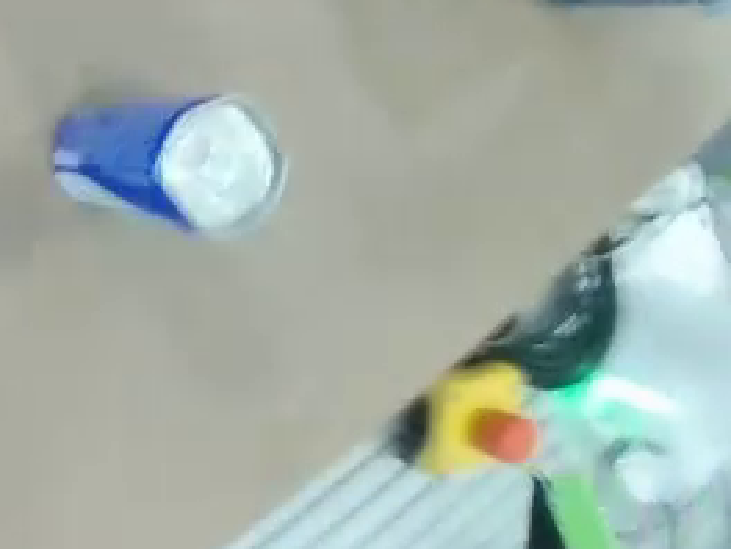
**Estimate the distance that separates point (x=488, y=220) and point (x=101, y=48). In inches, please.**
10.4 inches.

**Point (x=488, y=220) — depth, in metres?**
0.611 metres.

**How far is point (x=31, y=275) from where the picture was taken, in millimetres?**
453 millimetres.

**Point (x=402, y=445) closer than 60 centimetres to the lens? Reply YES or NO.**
NO.

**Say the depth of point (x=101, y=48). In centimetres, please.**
45.7 centimetres.

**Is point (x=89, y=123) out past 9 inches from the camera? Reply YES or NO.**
YES.

